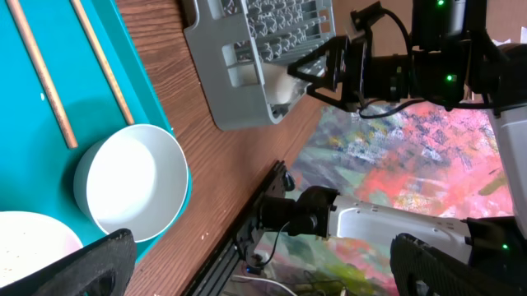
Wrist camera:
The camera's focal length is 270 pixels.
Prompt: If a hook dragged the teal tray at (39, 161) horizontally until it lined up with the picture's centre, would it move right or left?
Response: right

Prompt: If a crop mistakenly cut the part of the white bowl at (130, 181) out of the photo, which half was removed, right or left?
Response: left

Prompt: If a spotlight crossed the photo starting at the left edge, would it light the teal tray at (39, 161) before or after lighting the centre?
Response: before

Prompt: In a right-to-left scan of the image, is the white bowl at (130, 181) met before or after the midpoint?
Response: after

